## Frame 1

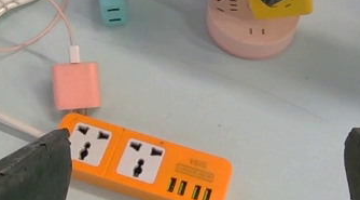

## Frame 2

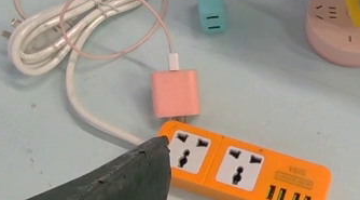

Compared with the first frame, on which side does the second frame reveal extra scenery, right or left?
Left
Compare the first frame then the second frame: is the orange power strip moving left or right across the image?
Right
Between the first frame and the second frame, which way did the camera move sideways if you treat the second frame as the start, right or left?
Right
